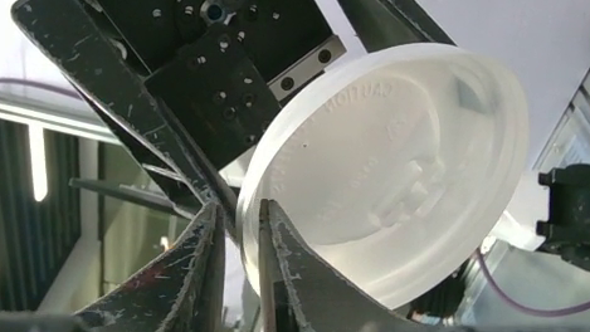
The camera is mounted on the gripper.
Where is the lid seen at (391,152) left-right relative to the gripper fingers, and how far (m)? 0.046 right
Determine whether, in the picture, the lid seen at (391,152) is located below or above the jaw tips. above
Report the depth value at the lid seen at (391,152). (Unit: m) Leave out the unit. 0.170
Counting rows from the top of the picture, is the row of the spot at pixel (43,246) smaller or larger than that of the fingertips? larger
